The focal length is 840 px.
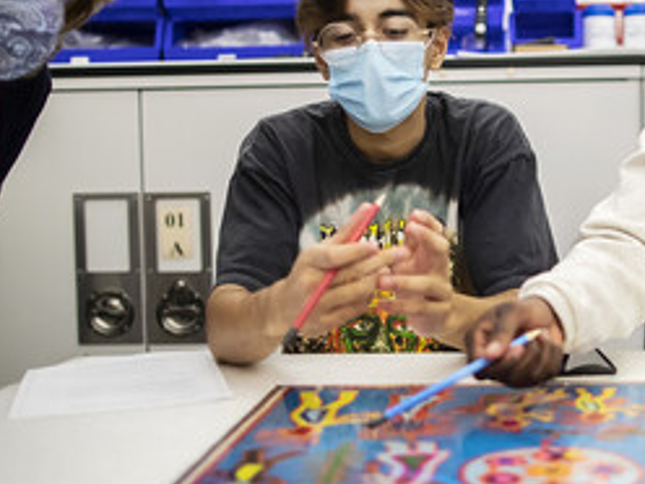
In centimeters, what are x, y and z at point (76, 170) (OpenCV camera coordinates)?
(-59, -18, 224)

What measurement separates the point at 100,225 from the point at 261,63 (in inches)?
22.5

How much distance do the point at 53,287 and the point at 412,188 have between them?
1250 millimetres

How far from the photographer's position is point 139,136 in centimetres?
219

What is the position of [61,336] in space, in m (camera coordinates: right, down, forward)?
(-0.63, 0.23, 2.28)

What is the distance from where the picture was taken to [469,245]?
125 centimetres

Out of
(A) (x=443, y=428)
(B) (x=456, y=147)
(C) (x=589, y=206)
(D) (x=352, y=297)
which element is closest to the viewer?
(A) (x=443, y=428)

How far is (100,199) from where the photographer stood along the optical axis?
88.0 inches

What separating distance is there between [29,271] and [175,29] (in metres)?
0.70

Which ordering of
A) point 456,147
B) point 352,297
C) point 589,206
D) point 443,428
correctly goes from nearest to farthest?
1. point 443,428
2. point 352,297
3. point 456,147
4. point 589,206

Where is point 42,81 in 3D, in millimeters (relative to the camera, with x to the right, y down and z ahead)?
(-380, -227, 1270)

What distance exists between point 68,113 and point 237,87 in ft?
1.38

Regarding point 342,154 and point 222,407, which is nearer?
point 222,407

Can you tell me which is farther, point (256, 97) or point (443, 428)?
point (256, 97)

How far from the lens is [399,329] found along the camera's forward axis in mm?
1319

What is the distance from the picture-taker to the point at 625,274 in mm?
945

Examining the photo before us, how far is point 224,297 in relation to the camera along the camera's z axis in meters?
1.10

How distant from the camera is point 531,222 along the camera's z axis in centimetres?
123

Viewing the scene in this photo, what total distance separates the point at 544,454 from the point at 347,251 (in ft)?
1.17

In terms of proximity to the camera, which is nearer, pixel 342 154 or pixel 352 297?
pixel 352 297

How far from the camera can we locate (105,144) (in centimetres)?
222

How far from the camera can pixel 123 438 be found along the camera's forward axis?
2.53 feet

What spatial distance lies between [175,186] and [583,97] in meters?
1.03
